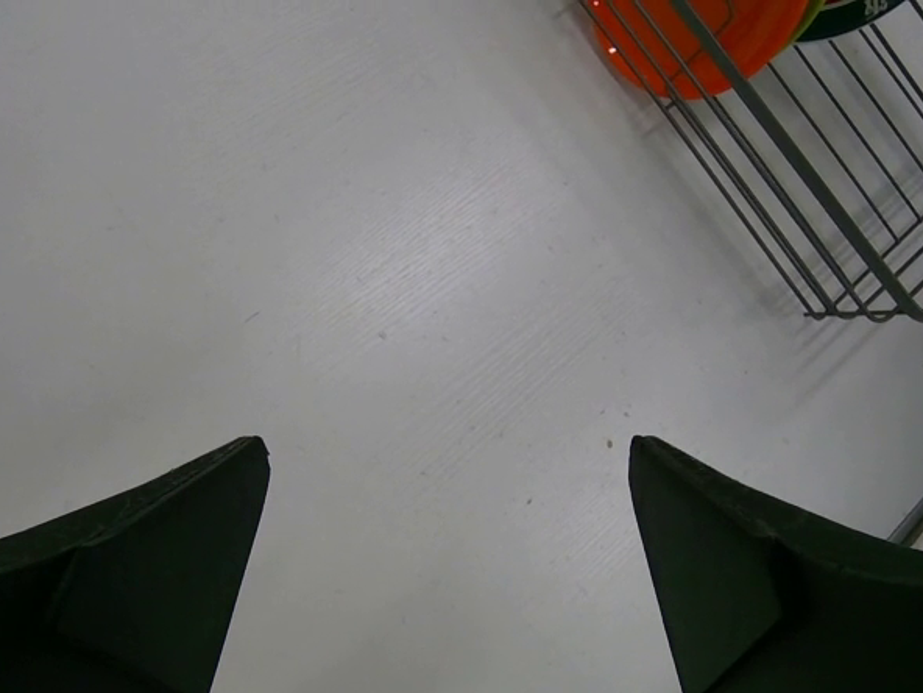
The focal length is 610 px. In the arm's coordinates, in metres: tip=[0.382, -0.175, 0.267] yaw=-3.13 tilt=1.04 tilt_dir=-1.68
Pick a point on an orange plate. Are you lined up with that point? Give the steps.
Orange plate: pixel (763, 27)
Spot straight below the gripper: (383, 464)
Offset right in the image ≈ 0.220 m
Offset up in the image ≈ 0.260 m
Image right, in the arm's axes = (cos(yaw), sin(yaw)) = (cos(-3.13), sin(-3.13)) = (-1.000, -0.012)
Image up, in the arm's axes = (-sin(yaw), cos(yaw)) = (0.012, -1.000)
Move = offset right × image right + offset up × image up = 0.220 × (-1.000, -0.012) + 0.260 × (0.012, -1.000) = (-0.217, -0.263) m
Target = tip + move = (0.382, -0.175) + (-0.217, -0.263) = (0.165, -0.438) m
Length of the move = √((-0.217)² + (-0.263)²) = 0.341 m
Lined up (within 0.02 m)? 0.341 ≥ 0.02, so no
